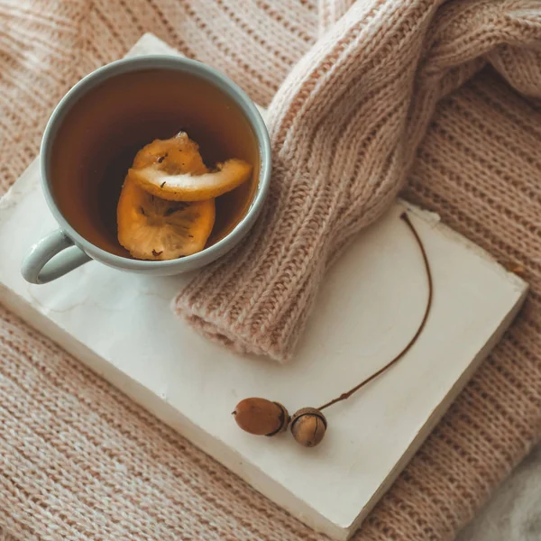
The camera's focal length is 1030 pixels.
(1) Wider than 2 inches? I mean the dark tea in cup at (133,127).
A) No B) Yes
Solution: B
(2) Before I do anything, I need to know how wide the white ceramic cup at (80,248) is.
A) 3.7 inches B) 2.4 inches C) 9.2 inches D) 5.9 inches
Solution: A
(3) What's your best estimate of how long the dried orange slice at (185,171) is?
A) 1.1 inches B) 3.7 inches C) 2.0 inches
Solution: C
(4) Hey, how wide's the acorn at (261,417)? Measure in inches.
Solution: 0.7 inches
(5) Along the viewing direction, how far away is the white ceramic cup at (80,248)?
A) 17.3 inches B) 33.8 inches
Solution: A
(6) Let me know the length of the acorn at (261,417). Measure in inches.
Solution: 1.0 inches
